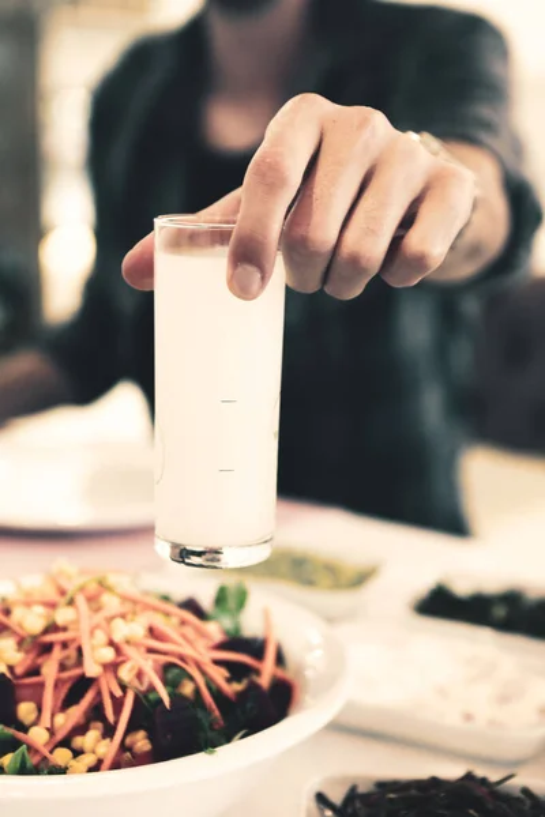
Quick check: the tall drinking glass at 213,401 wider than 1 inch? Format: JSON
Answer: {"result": true}
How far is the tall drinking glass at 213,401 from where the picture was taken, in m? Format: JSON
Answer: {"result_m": 0.578}
